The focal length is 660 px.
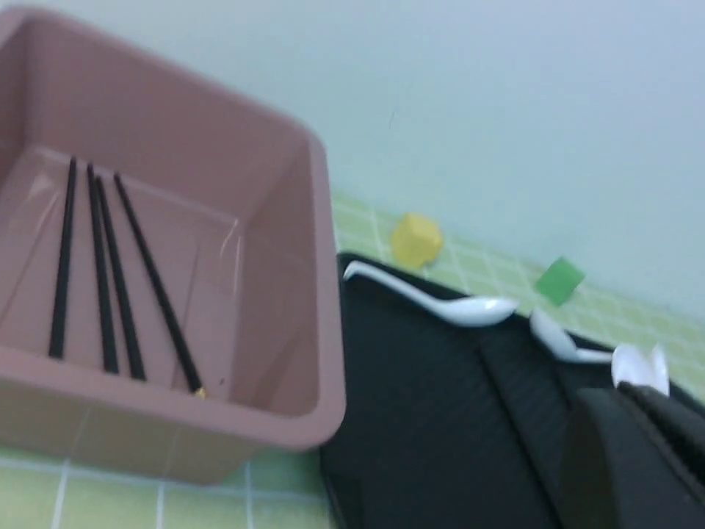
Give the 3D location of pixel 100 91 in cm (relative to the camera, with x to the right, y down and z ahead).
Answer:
(-17.7, -12.2, 47.1)

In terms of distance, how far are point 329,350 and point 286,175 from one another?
209mm

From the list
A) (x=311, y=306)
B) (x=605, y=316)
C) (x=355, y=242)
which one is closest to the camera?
(x=311, y=306)

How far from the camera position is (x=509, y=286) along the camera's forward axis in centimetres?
70.6

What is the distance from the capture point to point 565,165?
27.24 inches

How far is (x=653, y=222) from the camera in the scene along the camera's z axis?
76.4 cm

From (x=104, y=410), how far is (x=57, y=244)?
0.18 metres

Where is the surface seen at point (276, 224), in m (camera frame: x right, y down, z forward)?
(-0.055, -0.029, 0.483)

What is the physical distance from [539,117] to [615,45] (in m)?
0.09

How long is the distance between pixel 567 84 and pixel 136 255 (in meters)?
0.42

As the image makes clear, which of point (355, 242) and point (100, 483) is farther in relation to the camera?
point (355, 242)

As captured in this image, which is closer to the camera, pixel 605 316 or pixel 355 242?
pixel 355 242

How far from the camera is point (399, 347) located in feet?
1.72

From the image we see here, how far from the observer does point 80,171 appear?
0.49 metres

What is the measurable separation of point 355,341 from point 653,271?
0.49 metres

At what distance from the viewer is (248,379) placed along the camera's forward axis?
1.305ft

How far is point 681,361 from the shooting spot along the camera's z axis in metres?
0.78

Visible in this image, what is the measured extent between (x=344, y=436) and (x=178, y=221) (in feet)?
0.69

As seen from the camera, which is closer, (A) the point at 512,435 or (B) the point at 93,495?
(B) the point at 93,495

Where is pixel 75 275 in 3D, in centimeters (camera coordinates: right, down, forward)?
(-17.2, 0.7, 41.5)

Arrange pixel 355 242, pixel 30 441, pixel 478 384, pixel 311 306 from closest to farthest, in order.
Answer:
pixel 30 441 < pixel 311 306 < pixel 478 384 < pixel 355 242

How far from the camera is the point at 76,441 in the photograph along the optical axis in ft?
1.01

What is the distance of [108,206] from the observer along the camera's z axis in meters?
0.48
